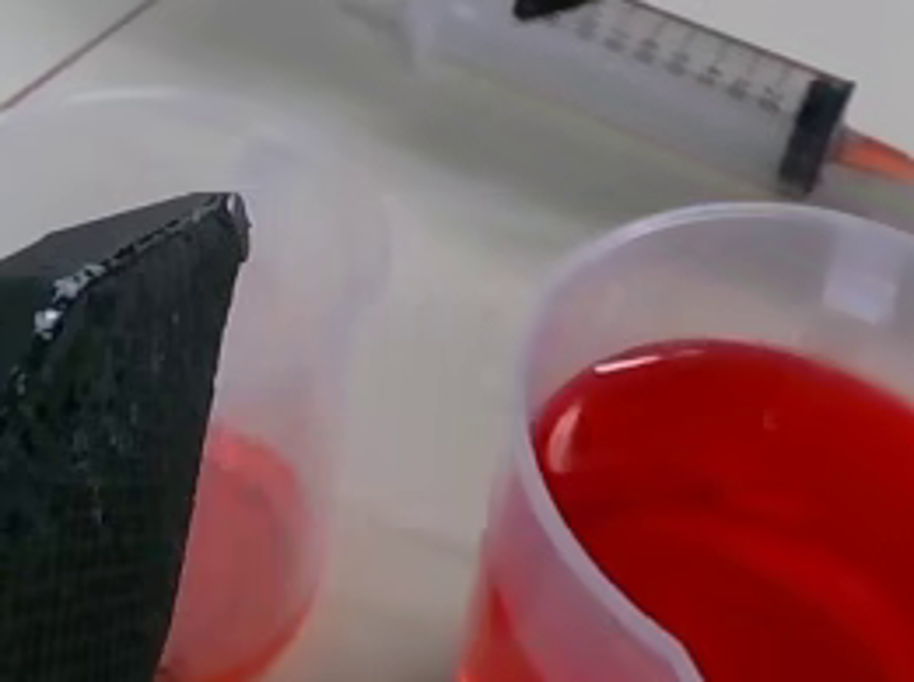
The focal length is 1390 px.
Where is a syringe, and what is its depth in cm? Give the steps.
Pixel: (758, 117)
Opposite edges: (631, 132), (671, 20)
Size in the image = √((671 − 631)² + (132 − 20)²) = 119 px
Real size ≈ 3.6 cm
Depth = focal length × real size ÷ size in the image = 1390 × 3.6 ÷ 119 = 42.1 cm
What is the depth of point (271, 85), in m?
0.408
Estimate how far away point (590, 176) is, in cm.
40.2
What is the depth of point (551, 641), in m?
0.174
